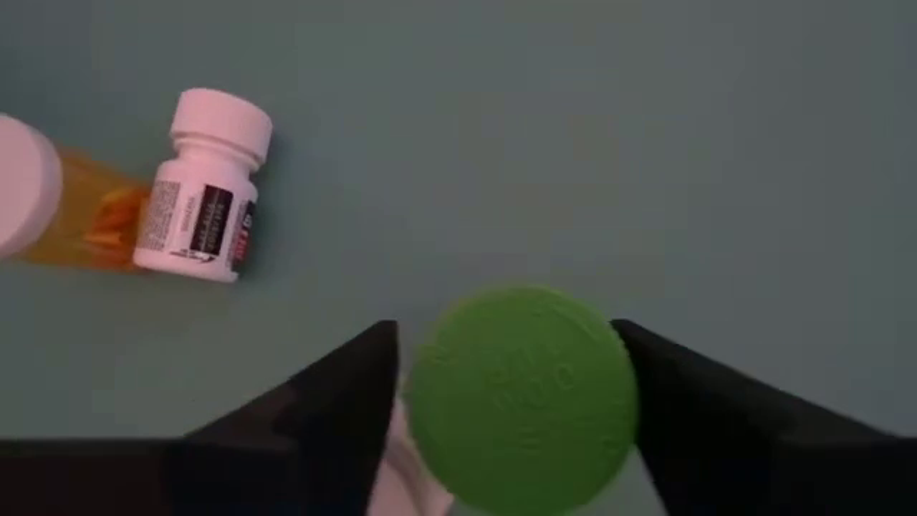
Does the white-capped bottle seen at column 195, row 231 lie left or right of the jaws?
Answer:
left
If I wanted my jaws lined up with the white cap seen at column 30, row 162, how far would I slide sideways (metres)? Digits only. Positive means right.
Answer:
-0.135
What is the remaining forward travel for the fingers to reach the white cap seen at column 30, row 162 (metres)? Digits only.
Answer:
0.038
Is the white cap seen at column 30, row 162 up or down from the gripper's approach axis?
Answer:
up
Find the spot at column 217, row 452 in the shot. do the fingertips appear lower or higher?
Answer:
higher
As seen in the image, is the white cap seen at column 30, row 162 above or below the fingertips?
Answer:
above
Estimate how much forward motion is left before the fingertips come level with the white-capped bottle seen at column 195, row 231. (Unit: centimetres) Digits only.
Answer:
6.2
